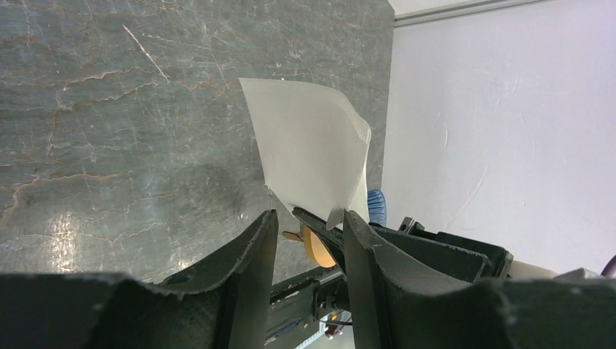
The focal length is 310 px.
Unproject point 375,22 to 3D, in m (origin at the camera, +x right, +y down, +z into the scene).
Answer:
(0.165, -0.405, 0.827)

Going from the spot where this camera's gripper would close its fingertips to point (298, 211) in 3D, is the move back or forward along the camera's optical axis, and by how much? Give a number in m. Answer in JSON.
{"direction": "forward", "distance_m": 0.066}

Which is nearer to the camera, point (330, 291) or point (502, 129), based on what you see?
point (330, 291)

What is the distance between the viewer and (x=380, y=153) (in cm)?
92.6

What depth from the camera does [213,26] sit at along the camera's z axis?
0.401 metres

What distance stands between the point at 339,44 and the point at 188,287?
2.271 ft

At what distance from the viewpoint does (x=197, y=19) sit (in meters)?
0.382

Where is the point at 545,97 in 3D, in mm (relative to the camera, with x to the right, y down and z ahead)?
(587, -198, 785)

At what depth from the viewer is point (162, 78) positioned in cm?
35.0

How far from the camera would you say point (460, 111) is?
889mm

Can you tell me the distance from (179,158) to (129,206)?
77mm

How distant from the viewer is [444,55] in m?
0.917

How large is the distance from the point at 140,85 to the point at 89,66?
0.048 meters

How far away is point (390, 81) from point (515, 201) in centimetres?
50.1

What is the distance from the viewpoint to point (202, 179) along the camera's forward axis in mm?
406

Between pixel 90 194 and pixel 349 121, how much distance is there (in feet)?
0.905

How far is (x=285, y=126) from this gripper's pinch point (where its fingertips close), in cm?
6.0

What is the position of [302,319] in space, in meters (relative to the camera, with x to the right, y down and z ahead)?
(-0.021, 0.289, 0.627)

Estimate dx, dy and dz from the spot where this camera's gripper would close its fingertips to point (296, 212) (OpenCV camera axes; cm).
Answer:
(-1.0, 0.7, 7.0)

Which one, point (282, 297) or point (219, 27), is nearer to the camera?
point (219, 27)

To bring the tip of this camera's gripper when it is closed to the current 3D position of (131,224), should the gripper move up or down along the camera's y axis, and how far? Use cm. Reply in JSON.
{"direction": "down", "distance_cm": 3.4}

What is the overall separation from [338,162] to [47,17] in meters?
0.284

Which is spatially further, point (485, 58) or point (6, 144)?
point (485, 58)

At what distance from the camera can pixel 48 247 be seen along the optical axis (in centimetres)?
27.4

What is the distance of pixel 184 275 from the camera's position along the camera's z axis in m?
0.073

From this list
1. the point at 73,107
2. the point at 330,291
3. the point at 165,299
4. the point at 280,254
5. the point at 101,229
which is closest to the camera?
the point at 165,299

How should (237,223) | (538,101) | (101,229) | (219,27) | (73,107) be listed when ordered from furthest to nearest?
(538,101) > (237,223) > (219,27) > (101,229) > (73,107)
